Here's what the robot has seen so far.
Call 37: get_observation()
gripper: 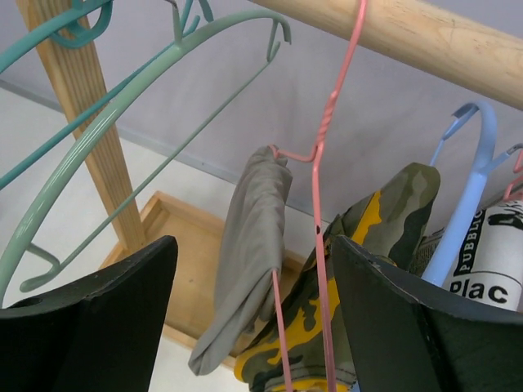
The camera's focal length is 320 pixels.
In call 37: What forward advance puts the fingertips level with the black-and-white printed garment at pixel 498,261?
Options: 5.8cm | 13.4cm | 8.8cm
5.8cm

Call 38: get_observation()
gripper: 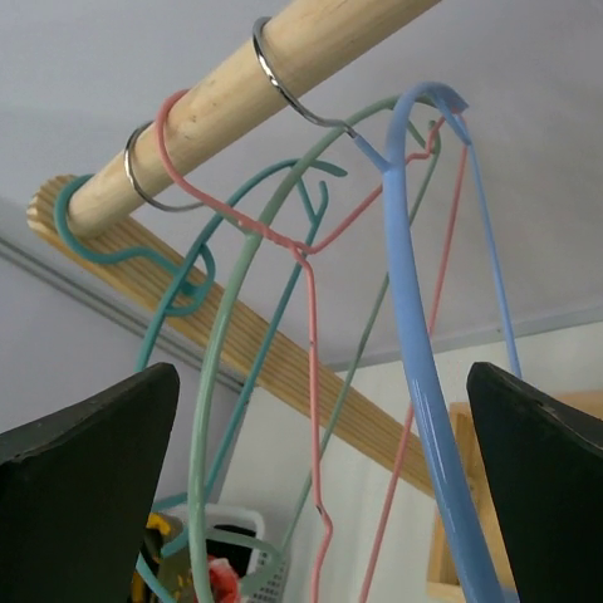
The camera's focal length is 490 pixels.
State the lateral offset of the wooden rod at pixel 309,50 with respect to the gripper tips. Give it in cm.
Left: 0.4cm

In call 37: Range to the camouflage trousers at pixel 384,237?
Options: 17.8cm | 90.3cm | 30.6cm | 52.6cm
30.6cm

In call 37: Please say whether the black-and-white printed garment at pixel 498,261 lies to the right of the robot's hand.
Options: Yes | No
Yes

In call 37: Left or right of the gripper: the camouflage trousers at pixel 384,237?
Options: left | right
right

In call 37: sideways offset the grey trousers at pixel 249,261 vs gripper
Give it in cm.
Left: 0.8cm

